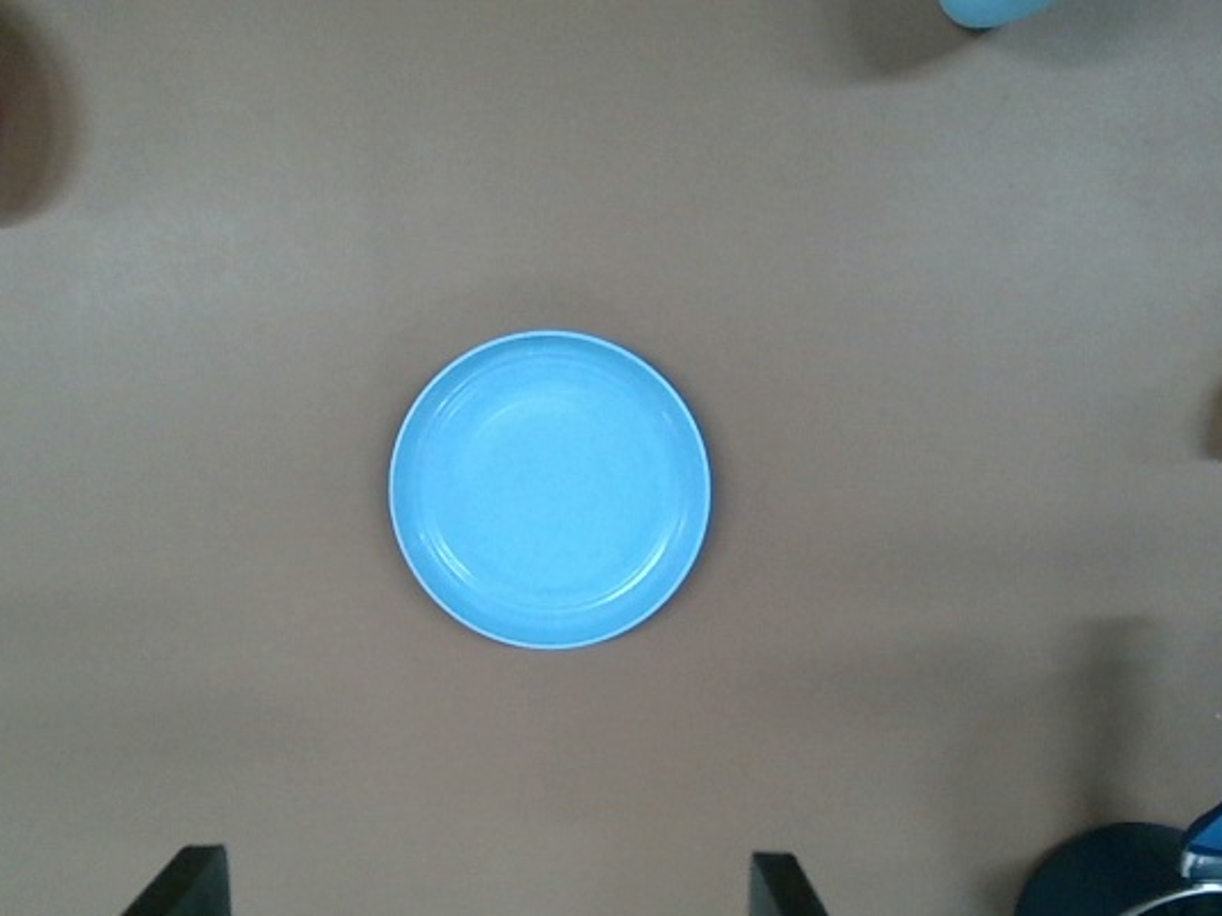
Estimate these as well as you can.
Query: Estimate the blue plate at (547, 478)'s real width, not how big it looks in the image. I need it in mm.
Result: About 201 mm.
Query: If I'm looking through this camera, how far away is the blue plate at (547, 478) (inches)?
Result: I'd say 22.4 in.
